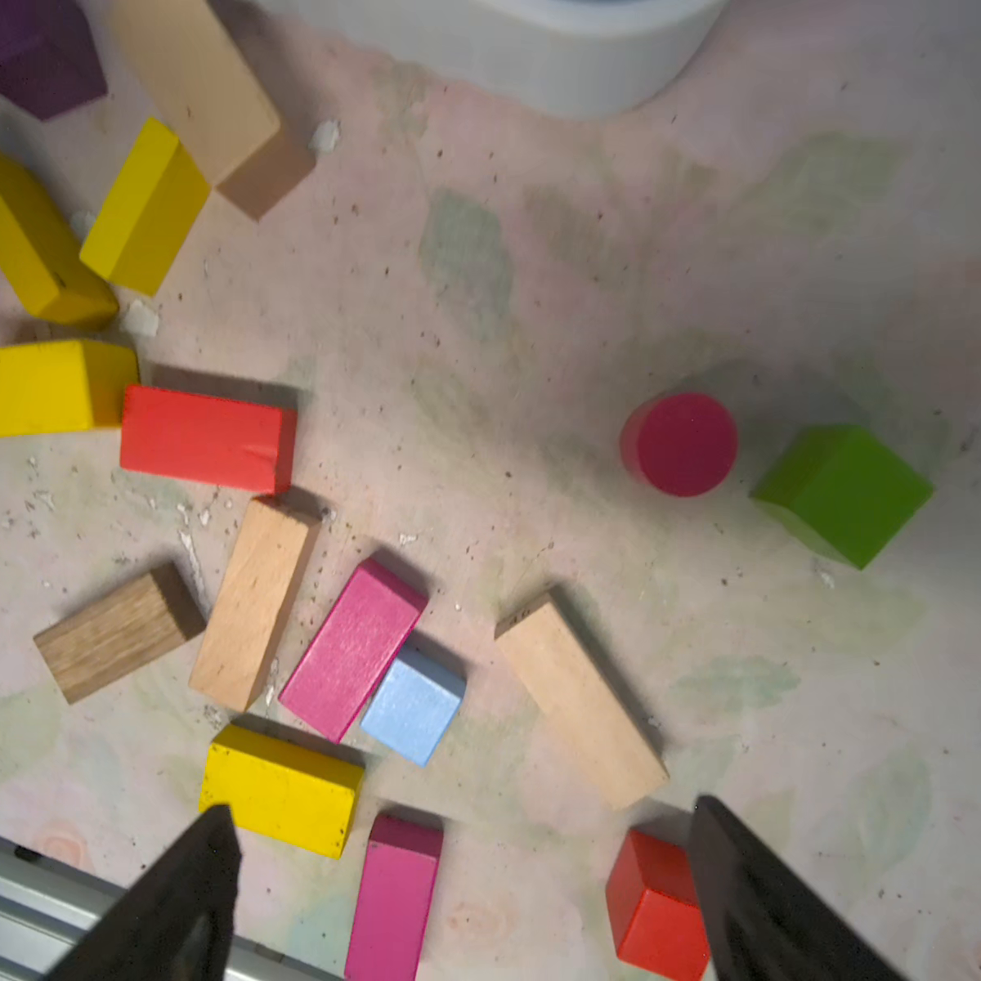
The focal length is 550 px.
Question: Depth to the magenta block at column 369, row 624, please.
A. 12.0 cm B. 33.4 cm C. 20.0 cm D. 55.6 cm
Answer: C.

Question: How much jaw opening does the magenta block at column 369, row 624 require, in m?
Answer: 0.028 m

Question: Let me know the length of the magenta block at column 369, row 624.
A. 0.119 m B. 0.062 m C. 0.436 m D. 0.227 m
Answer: B.

